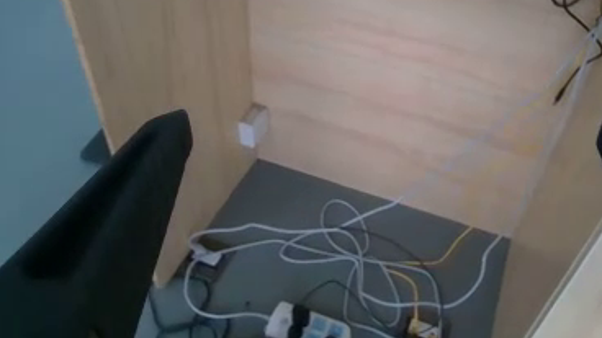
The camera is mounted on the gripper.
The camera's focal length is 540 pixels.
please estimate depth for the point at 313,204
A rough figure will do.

144 cm

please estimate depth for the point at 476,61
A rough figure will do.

107 cm

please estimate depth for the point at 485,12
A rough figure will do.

99 cm

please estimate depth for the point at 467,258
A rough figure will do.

132 cm

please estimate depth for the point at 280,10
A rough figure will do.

117 cm

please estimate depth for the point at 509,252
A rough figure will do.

130 cm

